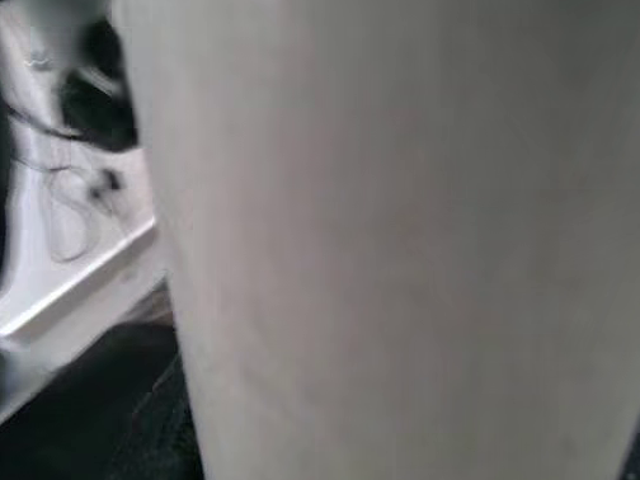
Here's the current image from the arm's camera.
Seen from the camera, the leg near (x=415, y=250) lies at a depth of 0.048 m.
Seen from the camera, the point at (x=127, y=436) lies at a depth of 0.065 m.
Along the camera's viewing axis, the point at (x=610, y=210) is 0.047 m out.
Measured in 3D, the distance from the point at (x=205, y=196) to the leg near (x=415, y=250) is 0.022 m.
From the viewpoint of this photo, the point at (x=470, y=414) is 0.054 m away.
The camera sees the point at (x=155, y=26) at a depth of 0.048 m.
